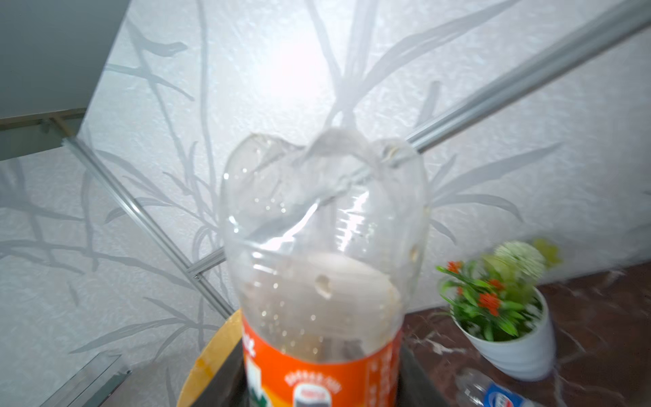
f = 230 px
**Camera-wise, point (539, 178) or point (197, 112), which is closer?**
Point (539, 178)

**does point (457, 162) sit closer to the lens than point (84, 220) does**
Yep

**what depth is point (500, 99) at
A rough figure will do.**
36 centimeters

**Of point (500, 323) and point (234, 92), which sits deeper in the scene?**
Point (234, 92)

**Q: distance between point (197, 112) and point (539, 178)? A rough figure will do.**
74 centimeters

